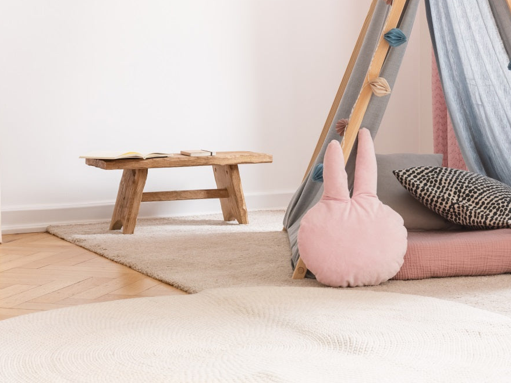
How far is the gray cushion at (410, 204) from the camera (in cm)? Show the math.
Edges: (377, 154), (460, 227)
True size ≈ 37.3 cm
Apparent size = √((460 − 377)² + (227 − 154)²) = 111 px
Focal length ≈ 820 px
Distance = focal length × true size ÷ apparent size = 820 × 37.3 ÷ 111 = 275.5 cm
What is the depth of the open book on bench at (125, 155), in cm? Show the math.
Edges: (80, 156), (170, 154)
True size ≈ 33.8 cm
Apparent size = √((170 − 80)² + (156 − 154)²) = 90 px
Distance = focal length × true size ÷ apparent size = 820 × 33.8 ÷ 90 = 308.0 cm
